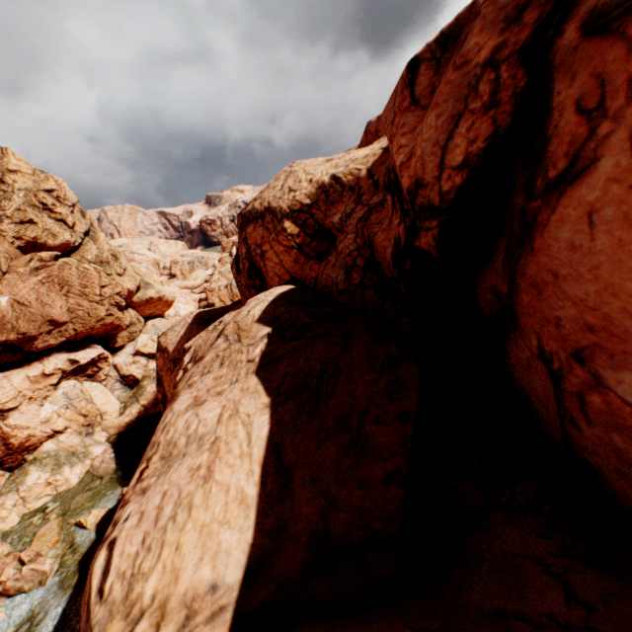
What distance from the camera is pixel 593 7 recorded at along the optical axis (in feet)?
15.7

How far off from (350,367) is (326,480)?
9.57 ft

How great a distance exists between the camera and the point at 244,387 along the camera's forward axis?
9.72 metres

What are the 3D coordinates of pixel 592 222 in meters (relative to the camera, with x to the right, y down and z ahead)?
(4.69, -1.58, 5.35)

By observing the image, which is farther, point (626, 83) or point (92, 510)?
point (92, 510)

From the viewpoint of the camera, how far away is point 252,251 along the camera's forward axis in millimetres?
18844

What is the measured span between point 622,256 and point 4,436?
42.8 meters

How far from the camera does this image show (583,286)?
5.71m

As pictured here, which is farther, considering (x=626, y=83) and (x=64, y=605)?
(x=64, y=605)

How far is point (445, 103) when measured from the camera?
7543 mm

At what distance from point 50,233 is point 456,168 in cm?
4514

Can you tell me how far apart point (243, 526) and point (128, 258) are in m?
71.9

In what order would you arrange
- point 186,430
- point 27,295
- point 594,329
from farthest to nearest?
1. point 27,295
2. point 186,430
3. point 594,329

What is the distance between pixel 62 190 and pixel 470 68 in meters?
47.0

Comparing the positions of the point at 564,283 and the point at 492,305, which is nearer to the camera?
the point at 564,283

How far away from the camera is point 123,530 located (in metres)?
7.52

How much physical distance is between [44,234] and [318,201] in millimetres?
37558

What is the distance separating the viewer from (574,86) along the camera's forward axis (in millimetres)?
5414

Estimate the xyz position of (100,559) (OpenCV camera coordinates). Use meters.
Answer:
(-4.93, 5.56, 7.21)

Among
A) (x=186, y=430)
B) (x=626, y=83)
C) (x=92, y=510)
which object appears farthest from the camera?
(x=92, y=510)

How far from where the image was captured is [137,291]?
4509 cm

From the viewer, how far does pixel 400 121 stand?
926cm

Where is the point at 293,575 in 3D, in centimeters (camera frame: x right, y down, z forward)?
(-43, 505, 616)
